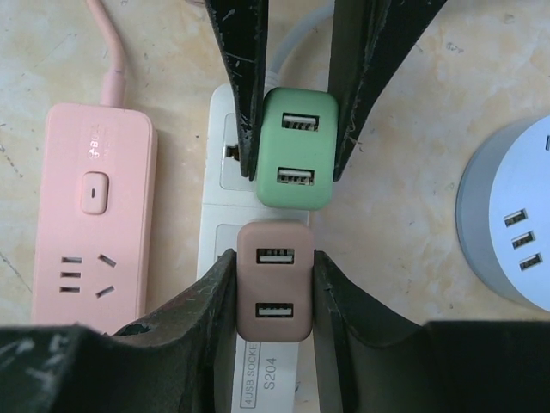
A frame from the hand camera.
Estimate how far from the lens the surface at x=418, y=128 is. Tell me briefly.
The camera is separated from the surface at x=418, y=128 by 20.5 centimetres.
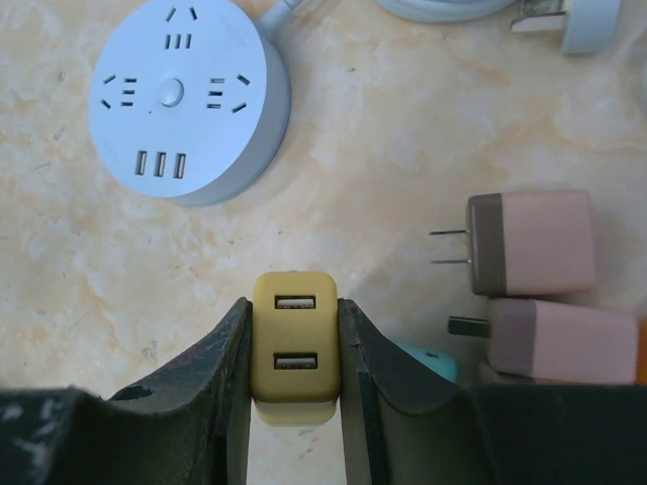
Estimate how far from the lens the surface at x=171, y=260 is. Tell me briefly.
The camera is separated from the surface at x=171, y=260 by 24.9 centimetres.
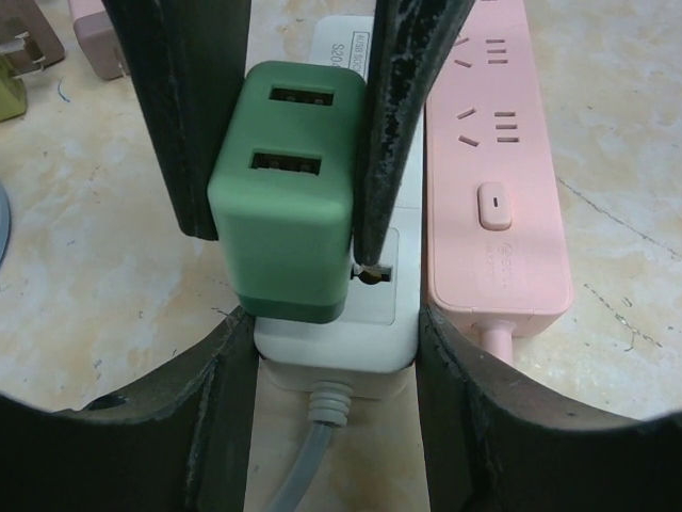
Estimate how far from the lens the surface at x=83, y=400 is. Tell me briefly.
The camera is separated from the surface at x=83, y=400 by 15.8 centimetres.
